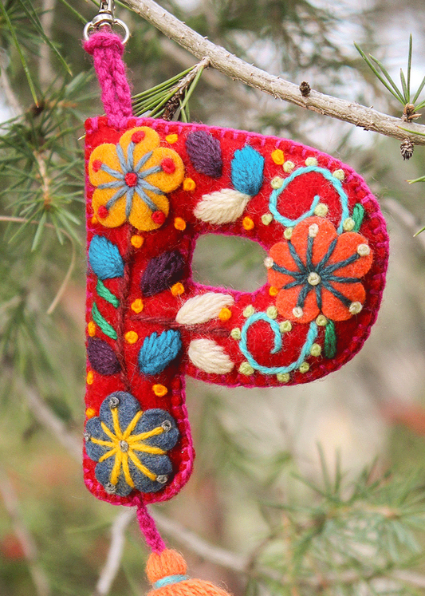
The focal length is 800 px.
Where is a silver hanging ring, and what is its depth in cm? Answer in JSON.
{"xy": [103, 23], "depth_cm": 22.8}
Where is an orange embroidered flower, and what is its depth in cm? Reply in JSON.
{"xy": [320, 272], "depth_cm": 22.2}
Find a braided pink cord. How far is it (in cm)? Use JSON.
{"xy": [111, 76], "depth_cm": 22.9}
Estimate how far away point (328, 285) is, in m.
0.221
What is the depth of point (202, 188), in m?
0.228
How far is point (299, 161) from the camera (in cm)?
22.4
